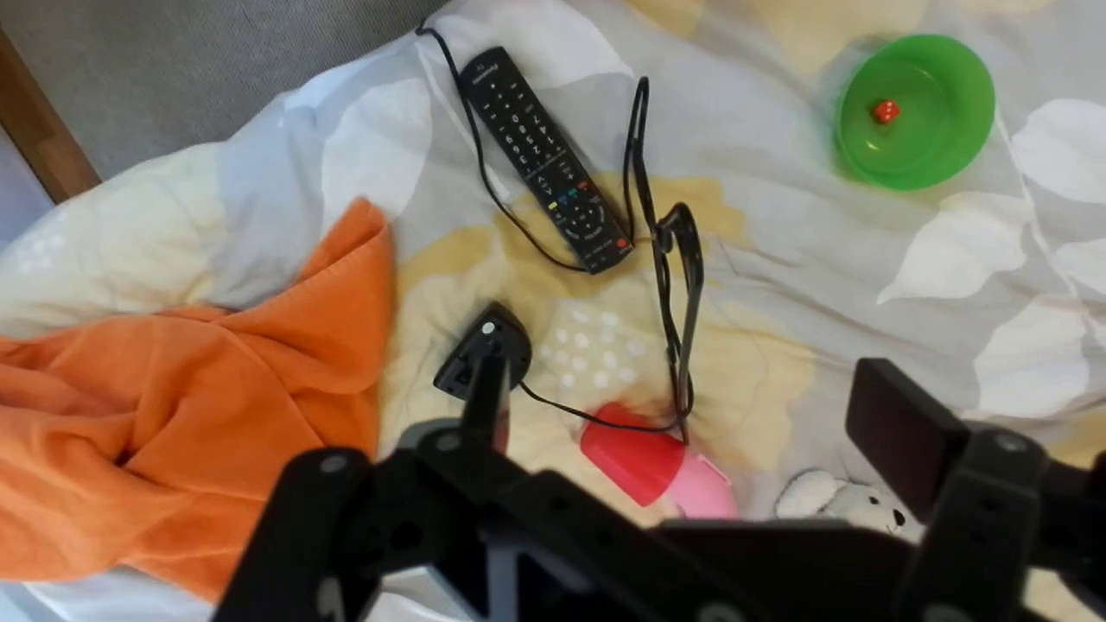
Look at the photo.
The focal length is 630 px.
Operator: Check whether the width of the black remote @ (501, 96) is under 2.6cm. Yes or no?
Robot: No
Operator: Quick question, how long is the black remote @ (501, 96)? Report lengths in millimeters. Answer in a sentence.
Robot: Lengthwise, the black remote @ (501, 96) comes in at around 212mm.
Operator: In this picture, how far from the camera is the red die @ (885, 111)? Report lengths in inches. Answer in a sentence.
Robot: Looking through the camera, the red die @ (885, 111) is about 20.6in away.
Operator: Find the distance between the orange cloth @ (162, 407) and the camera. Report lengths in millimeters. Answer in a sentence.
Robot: Looking through the camera, the orange cloth @ (162, 407) is about 548mm away.
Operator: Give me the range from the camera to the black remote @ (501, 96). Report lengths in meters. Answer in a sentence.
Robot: The black remote @ (501, 96) has a depth from the camera of 0.536m.
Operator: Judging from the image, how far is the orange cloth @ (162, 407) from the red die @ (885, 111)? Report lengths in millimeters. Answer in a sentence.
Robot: Going straight from the orange cloth @ (162, 407) to the red die @ (885, 111) covers 660mm.
